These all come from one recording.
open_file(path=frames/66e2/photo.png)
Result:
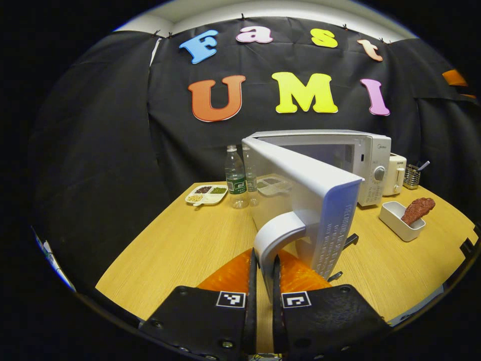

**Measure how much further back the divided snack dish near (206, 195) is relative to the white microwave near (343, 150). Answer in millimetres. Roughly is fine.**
Roughly 202 millimetres.

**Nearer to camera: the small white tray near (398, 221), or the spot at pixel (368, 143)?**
The small white tray near (398, 221).

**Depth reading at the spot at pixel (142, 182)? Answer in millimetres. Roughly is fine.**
Roughly 740 millimetres.

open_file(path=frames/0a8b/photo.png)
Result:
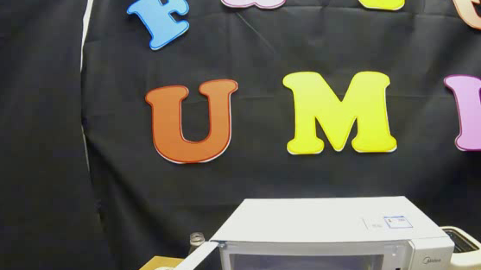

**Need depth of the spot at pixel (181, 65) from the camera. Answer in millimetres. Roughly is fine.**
Roughly 883 millimetres.

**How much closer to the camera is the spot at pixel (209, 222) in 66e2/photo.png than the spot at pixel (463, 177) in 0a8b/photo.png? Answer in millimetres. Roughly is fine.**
228 millimetres.

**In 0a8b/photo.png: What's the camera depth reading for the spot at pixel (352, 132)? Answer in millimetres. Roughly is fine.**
Roughly 794 millimetres.

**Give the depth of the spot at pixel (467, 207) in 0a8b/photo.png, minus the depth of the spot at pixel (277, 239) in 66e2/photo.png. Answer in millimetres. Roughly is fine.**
546 millimetres.

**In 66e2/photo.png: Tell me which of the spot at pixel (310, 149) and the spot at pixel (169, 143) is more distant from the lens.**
The spot at pixel (169, 143).

